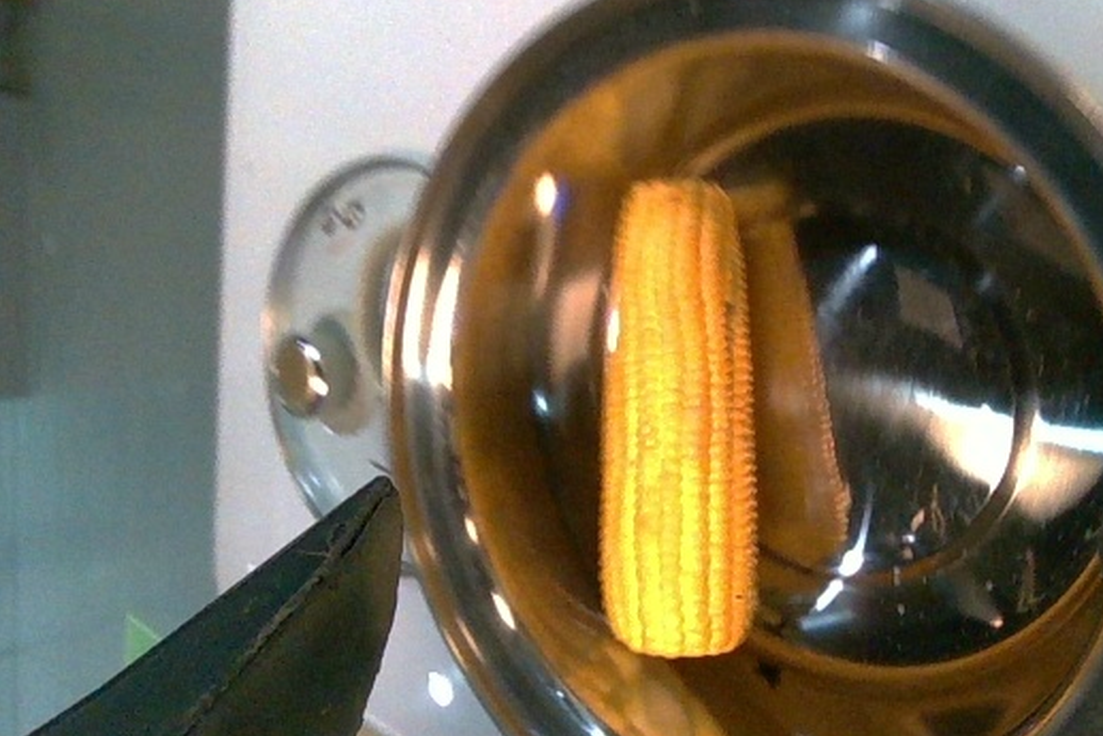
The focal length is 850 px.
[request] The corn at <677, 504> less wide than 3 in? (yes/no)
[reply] Yes.
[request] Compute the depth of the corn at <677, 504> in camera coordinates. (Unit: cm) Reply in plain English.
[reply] Along the camera's viewing axis, the corn at <677, 504> is 27 cm out.
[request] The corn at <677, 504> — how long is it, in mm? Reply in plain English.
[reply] The estimated length of the corn at <677, 504> is 153 mm.
